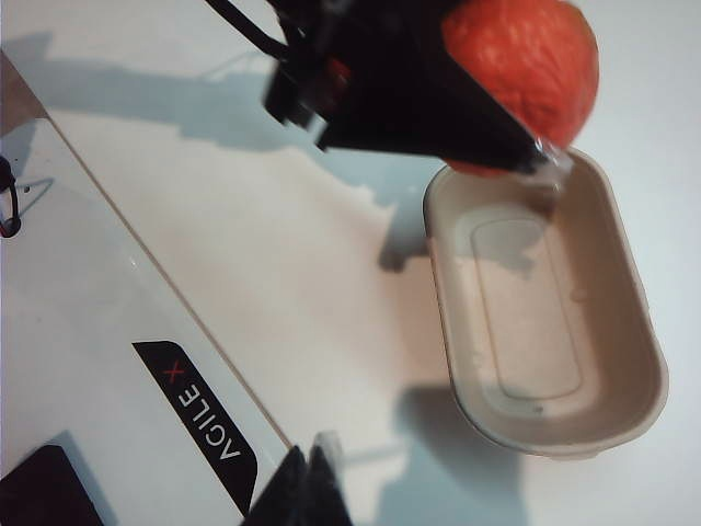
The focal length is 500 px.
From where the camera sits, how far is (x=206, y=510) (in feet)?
1.06

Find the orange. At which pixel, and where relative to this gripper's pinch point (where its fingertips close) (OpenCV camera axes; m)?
[526,60], offset (0.069, -0.109, 0.082)

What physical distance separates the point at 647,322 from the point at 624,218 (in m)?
0.10

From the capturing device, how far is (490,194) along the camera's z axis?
14.05 inches

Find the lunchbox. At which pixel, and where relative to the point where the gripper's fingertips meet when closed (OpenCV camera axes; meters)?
(648, 330), offset (0.168, 0.000, 0.176)

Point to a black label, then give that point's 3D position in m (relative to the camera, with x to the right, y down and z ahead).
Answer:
(209,416), at (-0.102, 0.107, 0.345)

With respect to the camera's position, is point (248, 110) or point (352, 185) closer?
point (352, 185)

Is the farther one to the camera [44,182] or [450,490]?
[44,182]

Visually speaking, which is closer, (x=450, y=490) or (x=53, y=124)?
(x=450, y=490)

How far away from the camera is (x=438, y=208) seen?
1.087 ft

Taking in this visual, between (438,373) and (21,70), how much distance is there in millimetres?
507

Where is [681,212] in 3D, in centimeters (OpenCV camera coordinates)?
(22.4, -3.4, 34.5)

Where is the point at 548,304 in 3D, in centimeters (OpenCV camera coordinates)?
(12.7, 2.8, 33.3)

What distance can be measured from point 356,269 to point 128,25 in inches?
14.12

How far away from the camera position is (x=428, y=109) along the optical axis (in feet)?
0.58

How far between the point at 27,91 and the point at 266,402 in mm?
401

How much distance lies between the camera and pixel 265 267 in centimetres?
38.0

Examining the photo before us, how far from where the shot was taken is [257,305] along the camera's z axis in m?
0.37

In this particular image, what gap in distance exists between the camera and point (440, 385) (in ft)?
1.08

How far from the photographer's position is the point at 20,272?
41.5 centimetres
